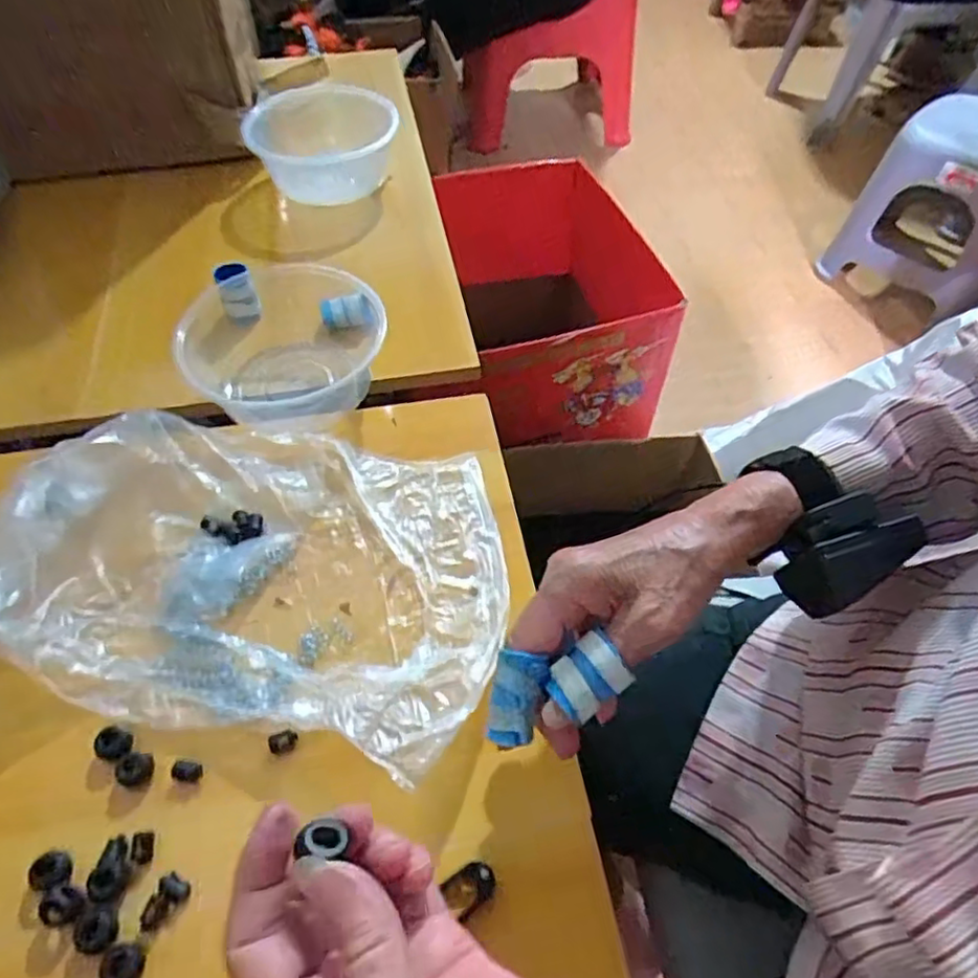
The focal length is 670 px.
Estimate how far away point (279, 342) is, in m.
0.474
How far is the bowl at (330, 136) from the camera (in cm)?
67.4
